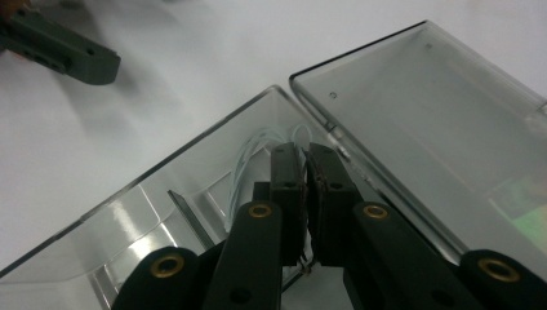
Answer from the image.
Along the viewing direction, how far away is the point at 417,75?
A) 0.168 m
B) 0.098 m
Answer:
A)
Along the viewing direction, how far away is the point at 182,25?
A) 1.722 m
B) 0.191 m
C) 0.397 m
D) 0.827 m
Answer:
B)
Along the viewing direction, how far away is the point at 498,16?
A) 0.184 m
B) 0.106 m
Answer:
A)
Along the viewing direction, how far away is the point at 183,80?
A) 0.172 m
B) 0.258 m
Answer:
A)
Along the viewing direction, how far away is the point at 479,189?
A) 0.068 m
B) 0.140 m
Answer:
B)
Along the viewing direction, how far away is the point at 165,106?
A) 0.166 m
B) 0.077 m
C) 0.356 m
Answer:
A)
